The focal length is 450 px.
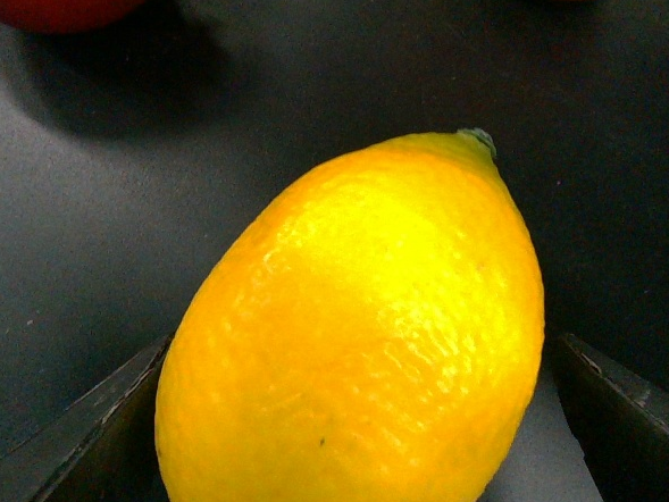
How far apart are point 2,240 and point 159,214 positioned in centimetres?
4.2

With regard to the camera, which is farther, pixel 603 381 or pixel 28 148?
pixel 28 148

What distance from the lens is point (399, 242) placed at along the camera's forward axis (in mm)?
66

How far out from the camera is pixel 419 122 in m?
0.15

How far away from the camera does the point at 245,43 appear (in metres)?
0.15

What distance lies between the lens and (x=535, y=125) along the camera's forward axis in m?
0.15

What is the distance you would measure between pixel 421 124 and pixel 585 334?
8.1 centimetres

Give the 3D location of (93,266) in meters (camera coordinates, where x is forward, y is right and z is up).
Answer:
(0.123, -0.066, -0.004)

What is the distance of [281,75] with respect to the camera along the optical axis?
148 mm

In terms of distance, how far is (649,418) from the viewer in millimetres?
73

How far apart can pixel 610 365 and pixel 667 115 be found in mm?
125

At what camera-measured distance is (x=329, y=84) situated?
0.488ft

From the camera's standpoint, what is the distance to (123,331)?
0.12 metres

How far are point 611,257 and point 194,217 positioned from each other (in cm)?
12.9

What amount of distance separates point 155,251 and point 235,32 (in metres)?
0.08

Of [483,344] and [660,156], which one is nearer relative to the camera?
[483,344]

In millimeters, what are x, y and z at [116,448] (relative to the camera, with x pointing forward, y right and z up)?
(73, -36, -32)

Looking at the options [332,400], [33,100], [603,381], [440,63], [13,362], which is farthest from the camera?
[440,63]

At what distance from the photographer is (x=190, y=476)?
0.07 m

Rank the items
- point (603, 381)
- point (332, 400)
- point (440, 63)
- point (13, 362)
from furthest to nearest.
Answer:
point (440, 63), point (13, 362), point (603, 381), point (332, 400)

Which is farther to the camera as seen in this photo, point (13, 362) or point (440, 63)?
point (440, 63)

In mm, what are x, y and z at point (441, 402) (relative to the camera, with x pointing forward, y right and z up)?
(62, 15, -21)

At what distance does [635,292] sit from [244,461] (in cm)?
13.2
